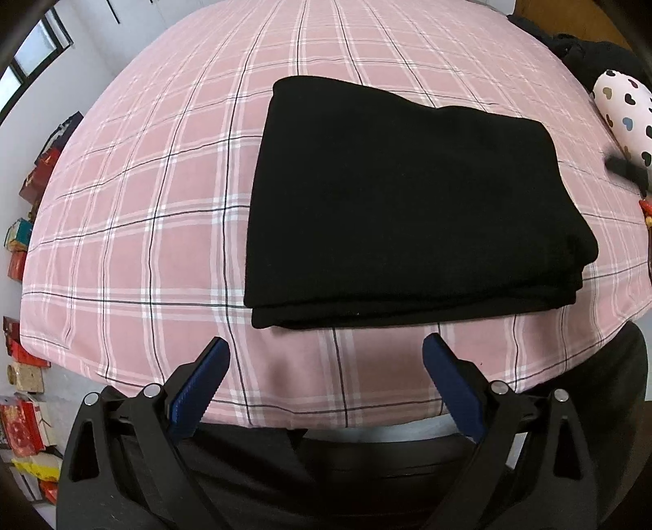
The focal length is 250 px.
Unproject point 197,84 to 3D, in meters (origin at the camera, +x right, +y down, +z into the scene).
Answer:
(-0.200, -0.284, 0.274)

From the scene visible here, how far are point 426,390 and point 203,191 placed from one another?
0.833 feet

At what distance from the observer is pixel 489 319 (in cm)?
16.6

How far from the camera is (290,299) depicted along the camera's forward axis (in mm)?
145

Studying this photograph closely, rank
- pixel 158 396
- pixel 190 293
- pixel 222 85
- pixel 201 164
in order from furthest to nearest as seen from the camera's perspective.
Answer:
pixel 222 85, pixel 201 164, pixel 190 293, pixel 158 396

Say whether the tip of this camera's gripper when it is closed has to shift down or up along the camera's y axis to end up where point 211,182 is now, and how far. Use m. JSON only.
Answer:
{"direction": "up", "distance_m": 0.114}

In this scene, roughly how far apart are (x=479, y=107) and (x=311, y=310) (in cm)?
32.2

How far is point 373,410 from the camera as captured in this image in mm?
162

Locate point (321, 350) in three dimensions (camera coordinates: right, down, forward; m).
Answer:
(-0.003, 0.059, 0.169)

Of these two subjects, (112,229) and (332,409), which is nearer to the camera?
(332,409)

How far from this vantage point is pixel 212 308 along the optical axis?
0.176 meters

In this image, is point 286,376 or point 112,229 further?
point 112,229

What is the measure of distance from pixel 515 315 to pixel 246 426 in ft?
0.803

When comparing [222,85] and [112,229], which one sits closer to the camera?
[112,229]

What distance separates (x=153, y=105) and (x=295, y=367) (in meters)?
0.443

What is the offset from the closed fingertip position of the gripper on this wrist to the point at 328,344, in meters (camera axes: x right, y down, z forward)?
(0.002, 0.020, 0.039)

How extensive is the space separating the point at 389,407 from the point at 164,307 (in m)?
0.198

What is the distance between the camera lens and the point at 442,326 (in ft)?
0.554

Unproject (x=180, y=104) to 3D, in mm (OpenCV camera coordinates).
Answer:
(-211, -235, 260)

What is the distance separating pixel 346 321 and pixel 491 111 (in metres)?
0.320

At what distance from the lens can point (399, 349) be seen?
16.6 centimetres

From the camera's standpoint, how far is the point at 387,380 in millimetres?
163

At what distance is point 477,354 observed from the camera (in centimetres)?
15.9

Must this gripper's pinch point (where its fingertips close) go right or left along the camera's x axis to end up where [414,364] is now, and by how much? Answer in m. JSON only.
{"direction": "right", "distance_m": 0.065}

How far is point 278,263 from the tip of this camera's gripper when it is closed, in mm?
50

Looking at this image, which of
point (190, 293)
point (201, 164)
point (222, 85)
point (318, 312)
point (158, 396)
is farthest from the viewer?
point (222, 85)

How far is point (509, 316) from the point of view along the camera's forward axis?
164 mm
